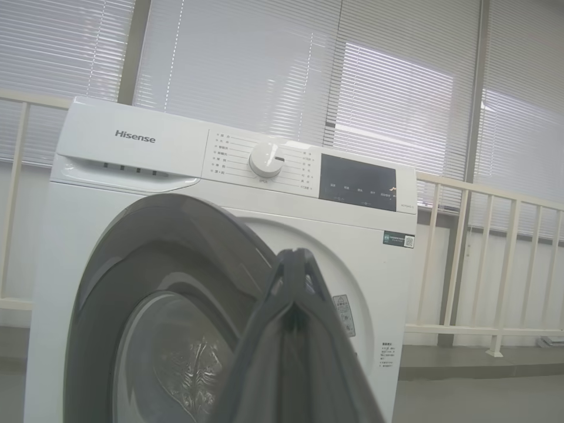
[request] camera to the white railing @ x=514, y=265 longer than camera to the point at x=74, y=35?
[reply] yes
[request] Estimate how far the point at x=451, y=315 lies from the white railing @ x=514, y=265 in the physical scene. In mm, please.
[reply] Close to 414 mm.
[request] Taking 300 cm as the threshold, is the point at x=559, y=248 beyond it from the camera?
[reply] no
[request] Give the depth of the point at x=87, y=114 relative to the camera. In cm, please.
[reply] I'd say 41.3 cm.
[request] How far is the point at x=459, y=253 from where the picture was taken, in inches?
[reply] I'd estimate 51.6 in.
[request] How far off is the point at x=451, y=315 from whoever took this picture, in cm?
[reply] Its depth is about 137.1 cm.
